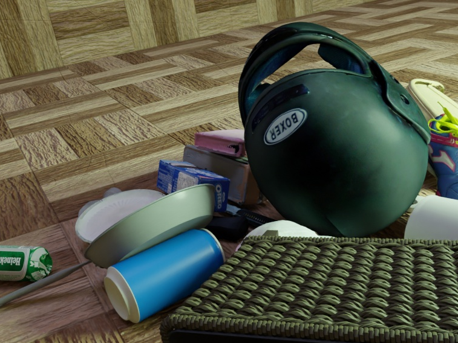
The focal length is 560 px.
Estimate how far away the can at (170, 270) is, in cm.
72.8
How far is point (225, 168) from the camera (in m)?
0.985
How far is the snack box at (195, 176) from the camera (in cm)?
96.1
